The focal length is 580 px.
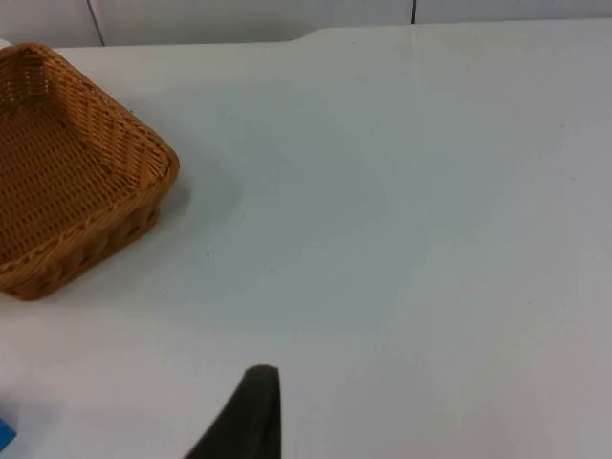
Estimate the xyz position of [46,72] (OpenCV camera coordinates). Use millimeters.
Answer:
(-270, -182, 615)

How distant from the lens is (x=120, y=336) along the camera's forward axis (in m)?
0.46

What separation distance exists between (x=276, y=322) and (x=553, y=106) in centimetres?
37.5

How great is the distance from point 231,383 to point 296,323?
0.224 feet

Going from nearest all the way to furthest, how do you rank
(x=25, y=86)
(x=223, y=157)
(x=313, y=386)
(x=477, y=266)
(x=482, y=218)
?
(x=313, y=386) < (x=477, y=266) < (x=482, y=218) < (x=223, y=157) < (x=25, y=86)

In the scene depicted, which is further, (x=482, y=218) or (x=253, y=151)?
(x=253, y=151)

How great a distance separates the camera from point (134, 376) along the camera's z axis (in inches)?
17.13

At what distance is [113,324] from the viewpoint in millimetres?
465

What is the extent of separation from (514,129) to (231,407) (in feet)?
1.82

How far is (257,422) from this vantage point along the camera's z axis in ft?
0.30

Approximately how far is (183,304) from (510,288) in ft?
0.86

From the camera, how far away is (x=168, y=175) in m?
0.48

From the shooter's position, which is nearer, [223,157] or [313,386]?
[313,386]

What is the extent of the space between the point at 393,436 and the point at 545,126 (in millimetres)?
362

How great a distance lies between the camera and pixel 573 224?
50.3cm

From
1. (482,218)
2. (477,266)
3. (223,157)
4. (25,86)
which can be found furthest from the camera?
(25,86)

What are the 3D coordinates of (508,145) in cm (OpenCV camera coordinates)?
(19.8, -9.8, 57.1)

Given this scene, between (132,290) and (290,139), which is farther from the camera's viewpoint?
(290,139)

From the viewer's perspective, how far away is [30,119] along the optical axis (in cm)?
62.5

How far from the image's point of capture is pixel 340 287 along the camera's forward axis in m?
0.47

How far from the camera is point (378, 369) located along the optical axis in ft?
1.40

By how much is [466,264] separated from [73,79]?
412 millimetres

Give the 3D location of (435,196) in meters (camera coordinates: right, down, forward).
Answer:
(0.119, -0.045, 0.534)
